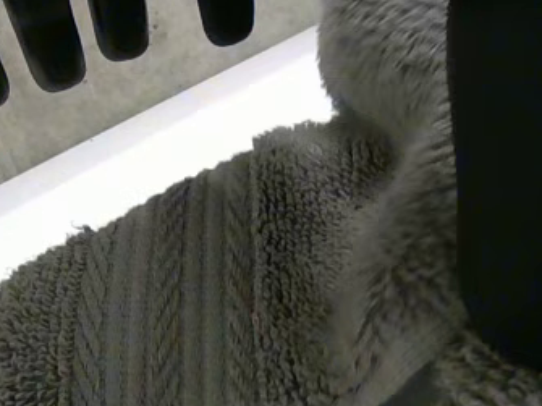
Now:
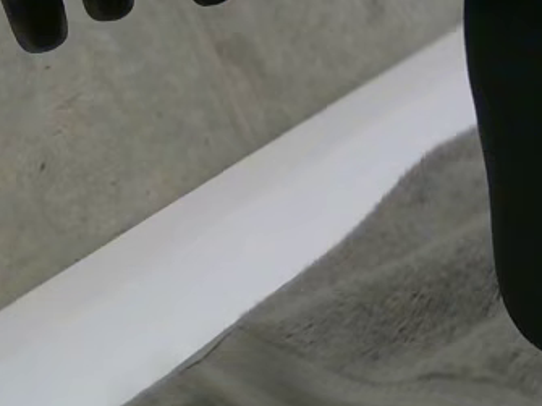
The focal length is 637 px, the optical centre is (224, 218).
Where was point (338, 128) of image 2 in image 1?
[94, 156]
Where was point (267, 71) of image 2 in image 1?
[30, 90]
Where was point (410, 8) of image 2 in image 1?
[194, 36]
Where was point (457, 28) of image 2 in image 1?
[243, 61]
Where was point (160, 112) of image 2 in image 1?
out of view
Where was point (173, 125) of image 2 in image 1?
out of view
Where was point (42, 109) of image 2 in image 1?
out of view
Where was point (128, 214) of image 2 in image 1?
out of view
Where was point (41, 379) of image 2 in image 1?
out of view
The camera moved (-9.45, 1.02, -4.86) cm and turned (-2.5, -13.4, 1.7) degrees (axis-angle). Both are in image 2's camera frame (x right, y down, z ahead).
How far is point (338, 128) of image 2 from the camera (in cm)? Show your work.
In image 1: (94, 156)
Lens distortion: small
With the camera's turn undone = (94, 156) rotated by (2.5, 13.4, -1.7) degrees = (242, 131)
Parallax in x = 242 − 338 = -96 px
Pixels from centre = 242 − 224 = 18 px
Depth = (focal length × move right − pixels from centre × move ahead) / parallax = (637 × (-9.45) − 18 × (-4.86)) / (-96) = (-6019.65 − (-87.48)) / (-96) = -5932.17 / (-96) = 61.8 cm
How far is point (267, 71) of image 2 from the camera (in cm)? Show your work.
In image 1: (30, 90)
Lens distortion: small
With the camera's turn undone = (30, 90) rotated by (2.5, 13.4, -1.7) degrees = (180, 70)
Parallax in x = 180 − 267 = -87 px
Pixels from centre = 180 − 224 = -44 px
Depth = (focal length × move right − pixels from centre × move ahead) / parallax = (637 × (-9.45) − (-44) × (-4.86)) / (-87) = (-6019.65 − 213.84) / (-87) = -6233.49 / (-87) = 71.6 cm
